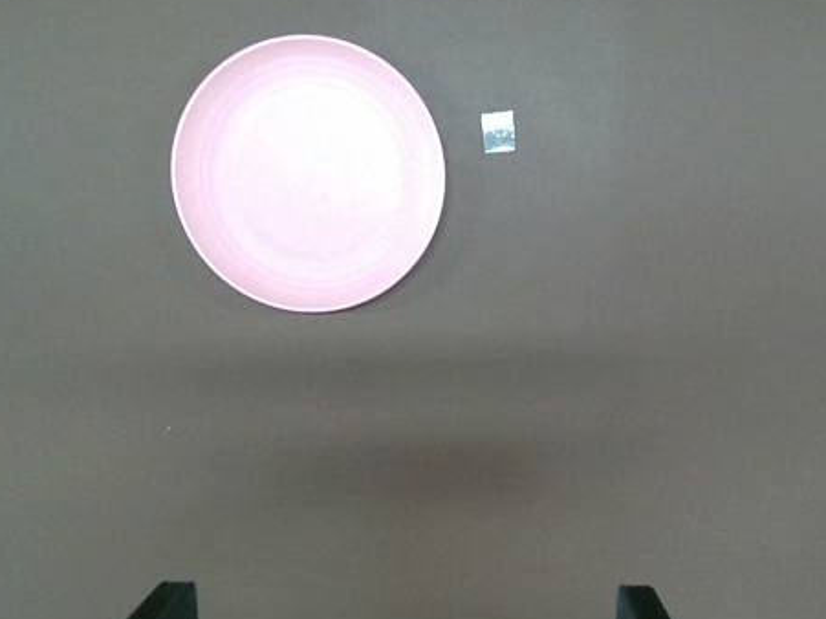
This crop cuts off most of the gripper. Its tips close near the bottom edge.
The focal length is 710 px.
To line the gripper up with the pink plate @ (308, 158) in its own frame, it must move 6.3 in up.
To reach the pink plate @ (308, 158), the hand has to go left.
